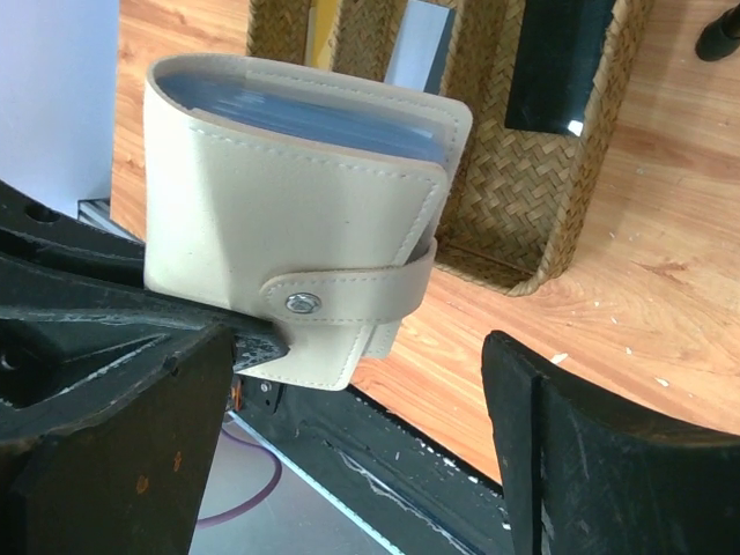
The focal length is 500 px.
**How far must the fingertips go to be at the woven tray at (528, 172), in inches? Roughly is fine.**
9

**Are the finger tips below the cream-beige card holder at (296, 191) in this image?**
yes

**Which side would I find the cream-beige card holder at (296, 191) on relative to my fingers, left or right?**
left

